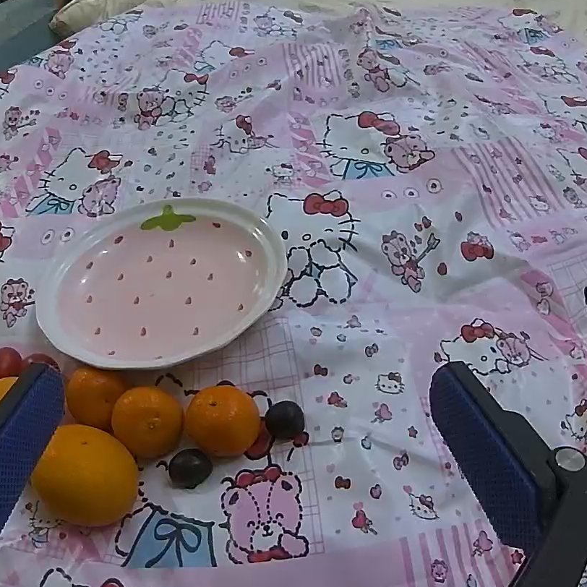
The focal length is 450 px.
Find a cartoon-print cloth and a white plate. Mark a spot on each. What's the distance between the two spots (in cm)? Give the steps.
Cartoon-print cloth: pixel (471, 191), depth ~ 36.1 cm
White plate: pixel (154, 289), depth ~ 36.0 cm
Offset in the image plane ~ 28.8 cm
Depth offset = 36.1 - 36.0 = 0.1 cm
Straight-line distance = sqrt(offset in the image plane**2 + depth offset**2) = sqrt(28.8**2 + 0.1**2) = 28.8 cm
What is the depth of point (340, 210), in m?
0.385
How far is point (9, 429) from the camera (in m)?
0.081
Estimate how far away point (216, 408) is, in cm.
23.8
